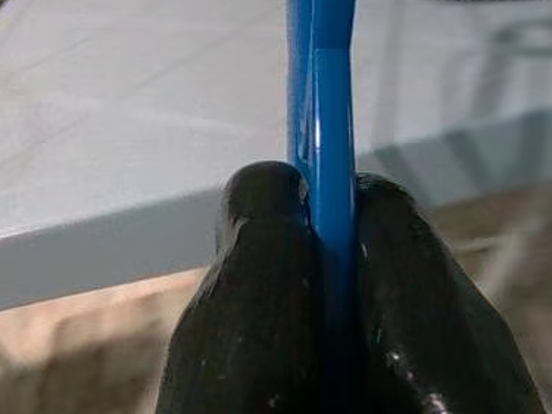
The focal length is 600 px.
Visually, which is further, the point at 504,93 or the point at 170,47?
the point at 170,47

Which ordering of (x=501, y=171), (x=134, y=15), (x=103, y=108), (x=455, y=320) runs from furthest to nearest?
(x=134, y=15), (x=103, y=108), (x=501, y=171), (x=455, y=320)

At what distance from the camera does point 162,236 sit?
0.26 metres

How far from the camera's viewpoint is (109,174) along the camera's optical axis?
0.28 m

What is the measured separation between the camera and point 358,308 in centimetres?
7.1

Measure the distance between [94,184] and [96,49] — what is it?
17.8 cm

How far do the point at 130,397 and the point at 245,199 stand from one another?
1.07m

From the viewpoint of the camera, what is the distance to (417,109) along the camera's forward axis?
27.1 cm

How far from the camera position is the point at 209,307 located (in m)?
0.07

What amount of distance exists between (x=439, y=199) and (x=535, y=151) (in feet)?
0.15

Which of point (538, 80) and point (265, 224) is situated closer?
point (265, 224)

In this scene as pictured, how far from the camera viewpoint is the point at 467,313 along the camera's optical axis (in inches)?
2.48

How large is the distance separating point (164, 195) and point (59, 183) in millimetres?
57

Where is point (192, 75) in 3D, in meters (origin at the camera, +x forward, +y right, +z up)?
(0.348, -0.049, 0.077)

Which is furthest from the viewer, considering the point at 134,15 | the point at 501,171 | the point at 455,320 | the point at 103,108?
the point at 134,15

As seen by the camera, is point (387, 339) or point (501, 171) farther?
point (501, 171)

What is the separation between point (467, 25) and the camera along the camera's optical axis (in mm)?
329

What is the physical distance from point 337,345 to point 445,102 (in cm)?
22.2

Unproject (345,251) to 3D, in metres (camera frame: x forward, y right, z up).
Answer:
(0.074, 0.008, -0.005)

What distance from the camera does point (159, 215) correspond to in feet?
0.83

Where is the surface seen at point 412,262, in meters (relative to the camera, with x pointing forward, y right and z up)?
(0.068, 0.015, -0.006)

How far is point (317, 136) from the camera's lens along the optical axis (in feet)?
0.26
